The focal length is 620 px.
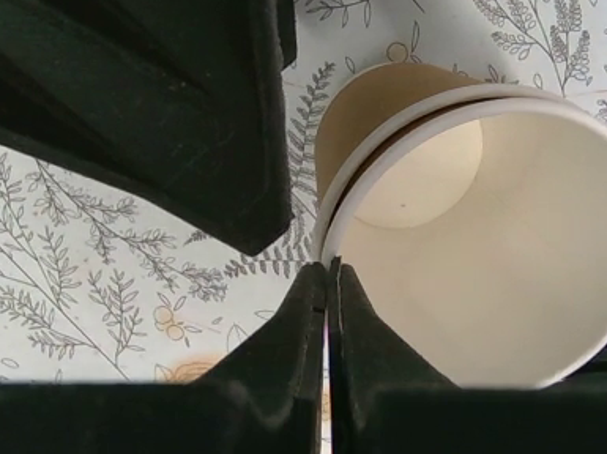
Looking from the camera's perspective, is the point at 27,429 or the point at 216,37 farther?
the point at 216,37

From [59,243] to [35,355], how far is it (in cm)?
6.4

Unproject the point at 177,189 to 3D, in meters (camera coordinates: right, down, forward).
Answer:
(-0.024, -0.007, 0.118)

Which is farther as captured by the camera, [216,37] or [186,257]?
[186,257]

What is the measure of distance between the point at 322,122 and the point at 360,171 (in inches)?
3.79

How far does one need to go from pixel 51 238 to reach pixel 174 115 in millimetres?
202

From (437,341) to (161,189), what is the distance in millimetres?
97

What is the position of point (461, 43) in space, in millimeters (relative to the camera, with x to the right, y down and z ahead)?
(62, -72, 237)

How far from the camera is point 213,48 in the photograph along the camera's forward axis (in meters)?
0.099

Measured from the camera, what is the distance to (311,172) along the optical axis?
0.263m

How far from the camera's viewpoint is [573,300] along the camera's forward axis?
0.562 ft

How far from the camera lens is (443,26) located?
23.5cm

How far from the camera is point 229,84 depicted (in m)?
0.104

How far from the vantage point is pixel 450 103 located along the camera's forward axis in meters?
0.138

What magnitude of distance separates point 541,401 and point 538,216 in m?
0.164

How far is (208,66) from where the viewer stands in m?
0.101

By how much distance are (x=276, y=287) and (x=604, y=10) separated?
17.9cm

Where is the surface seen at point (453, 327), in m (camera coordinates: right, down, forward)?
(0.044, 0.029, 0.182)

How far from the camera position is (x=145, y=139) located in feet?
0.360

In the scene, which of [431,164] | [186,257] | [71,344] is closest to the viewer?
[431,164]

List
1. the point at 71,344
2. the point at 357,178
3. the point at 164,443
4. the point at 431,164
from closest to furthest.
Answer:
1. the point at 164,443
2. the point at 357,178
3. the point at 431,164
4. the point at 71,344

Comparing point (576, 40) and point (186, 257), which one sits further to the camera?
point (186, 257)

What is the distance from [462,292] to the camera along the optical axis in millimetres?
192
